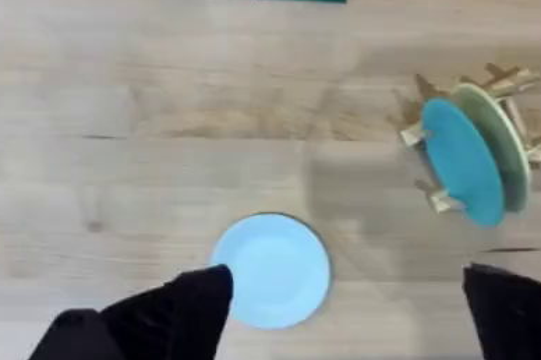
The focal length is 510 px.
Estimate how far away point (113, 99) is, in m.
0.46
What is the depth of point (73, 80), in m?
0.46
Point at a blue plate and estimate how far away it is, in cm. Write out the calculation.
Pixel: (269, 247)
Edges: (254, 216), (293, 323)
Size in the image = √((293 − 254)² + (323 − 216)²) = 114 px
True size ≈ 11.2 cm
Distance from the camera = focal length × true size ÷ size in the image = 510 × 11.2 ÷ 114 = 50.1 cm
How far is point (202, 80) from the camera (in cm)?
45.9
